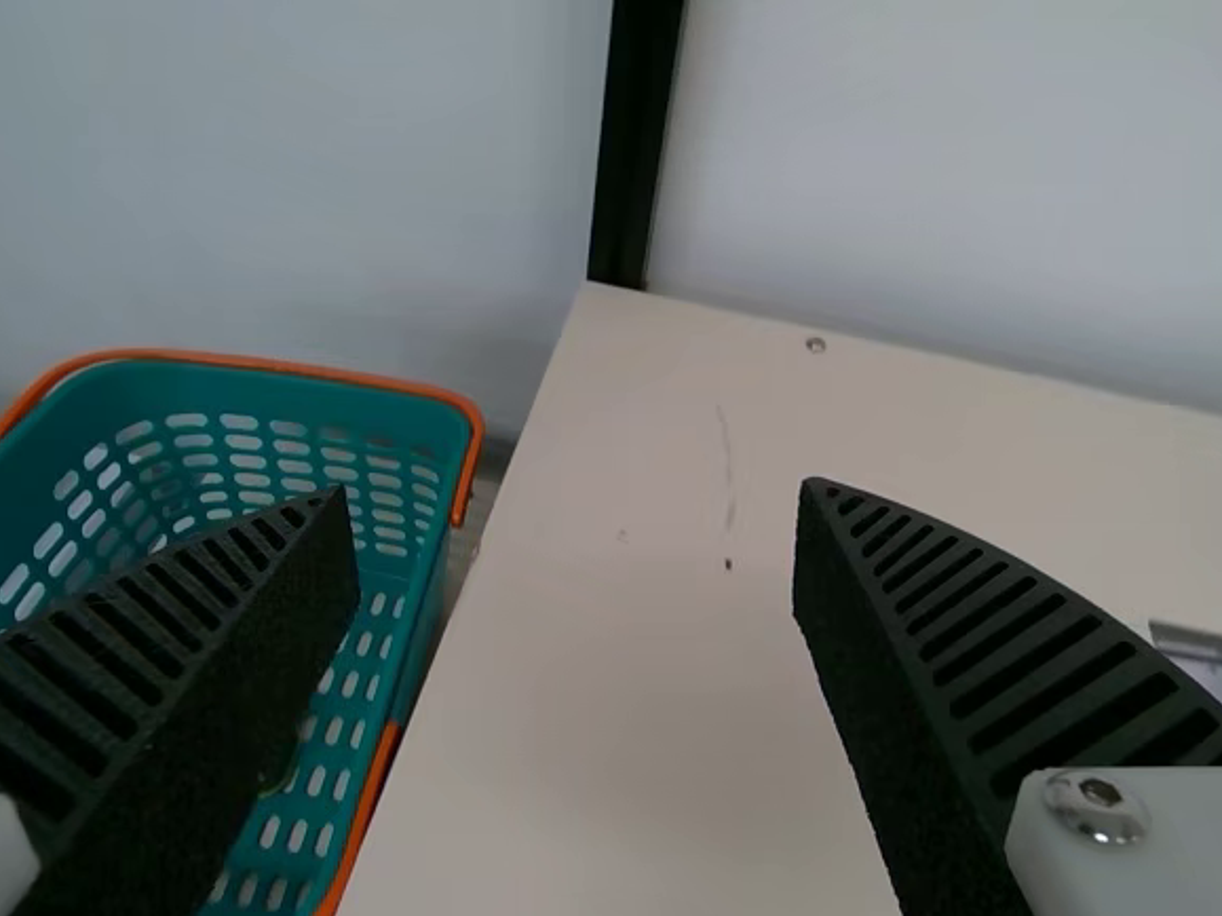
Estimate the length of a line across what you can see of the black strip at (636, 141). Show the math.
Actual span ≈ 3.9 cm
Edges: (601, 136), (664, 145)
Apparent span = √((664 − 601)² + (145 − 136)²) = 64 px
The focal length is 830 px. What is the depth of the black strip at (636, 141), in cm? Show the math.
Distance from the camera = focal length × actual span ÷ apparent span = 830 × 3.9 ÷ 64 = 50.6 cm
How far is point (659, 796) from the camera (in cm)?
34.9
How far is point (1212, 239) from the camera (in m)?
0.54
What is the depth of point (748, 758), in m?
0.36
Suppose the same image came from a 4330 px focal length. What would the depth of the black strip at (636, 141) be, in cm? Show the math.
Distance from the camera = focal length × actual span ÷ apparent span = 4330 × 3.9 ÷ 64 = 263.9 cm
